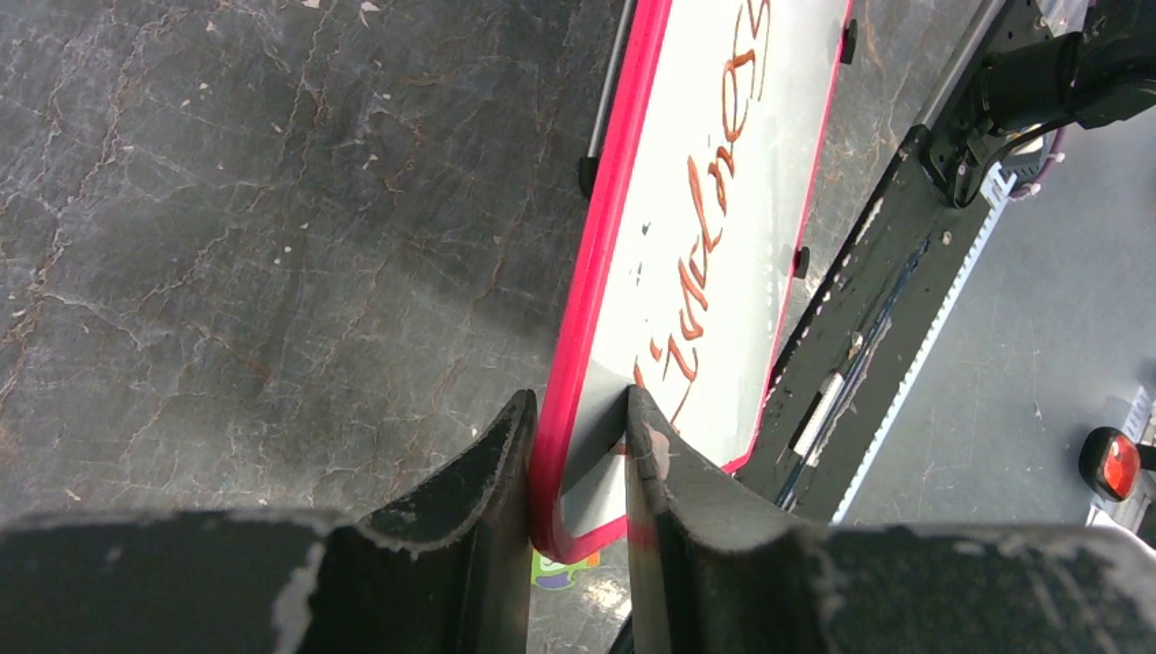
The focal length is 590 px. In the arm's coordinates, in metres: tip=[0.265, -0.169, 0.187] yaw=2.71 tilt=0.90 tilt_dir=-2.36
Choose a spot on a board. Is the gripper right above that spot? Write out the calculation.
Board: pixel (691, 237)
Spot straight below the gripper: (579, 402)
Offset right in the picture ≈ 0.038 m
Offset up in the picture ≈ 0.043 m
Picture right, in the arm's axes = (cos(yaw), sin(yaw)) = (cos(2.71), sin(2.71)) = (-0.908, 0.418)
Picture up, in the arm's axes = (-sin(yaw), cos(yaw)) = (-0.418, -0.908)
Move = offset right × picture right + offset up × picture up = 0.038 × (-0.908, 0.418) + 0.043 × (-0.418, -0.908) = (-0.052, -0.023) m
Goal = tip + move = (0.265, -0.169) + (-0.052, -0.023) = (0.213, -0.192) m
Length of the move = √((-0.052)² + (-0.023)²) = 0.057 m
Lined up (within 0.02 m)? 0.057 ≥ 0.02, so no
